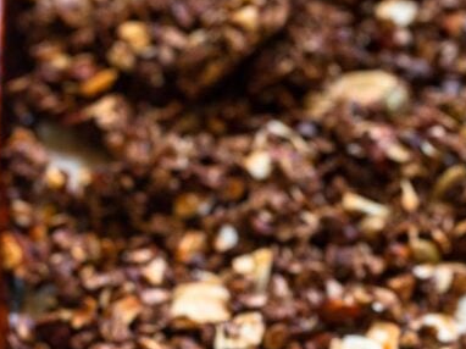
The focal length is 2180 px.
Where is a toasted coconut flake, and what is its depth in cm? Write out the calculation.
Location: (361, 90)
Opposite edges: (310, 97), (406, 87)
Size in pixels = sqrt((406 - 310)^2 + (97 - 87)^2) = 97 px
Real size: about 3.0 cm
Depth = focal length * real size / size in pixels = 2180 * 3.0 / 97 = 67.4 cm
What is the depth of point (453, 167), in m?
0.65
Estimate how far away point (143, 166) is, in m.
0.65
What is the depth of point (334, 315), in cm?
62.8
